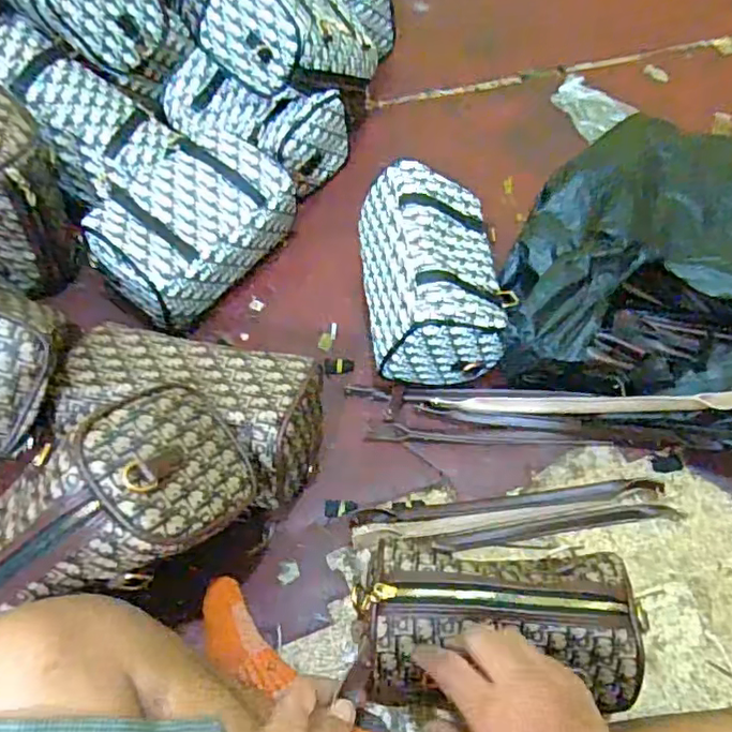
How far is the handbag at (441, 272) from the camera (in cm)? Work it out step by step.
Opposite edges: (417, 160), (446, 386)
Actual size: about 25.6 cm
Apparent size = sqrt((446 - 417)^2 + (386 - 160)^2) = 228 px
Focal length: about 630 px
Distance = focal length * actual size / apparent size = 630 * 25.6 / 228 = 70.7 cm
